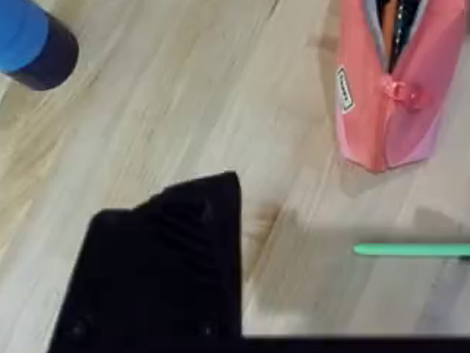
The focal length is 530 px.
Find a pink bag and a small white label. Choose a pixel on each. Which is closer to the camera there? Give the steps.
Pink bag: at (390, 101), depth ~ 38.0 cm
Small white label: at (347, 104), depth ~ 43.1 cm
Depths: 38.0 < 43.1
Answer: pink bag
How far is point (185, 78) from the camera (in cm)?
52.2
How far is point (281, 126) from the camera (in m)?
0.490
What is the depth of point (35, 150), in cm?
54.2
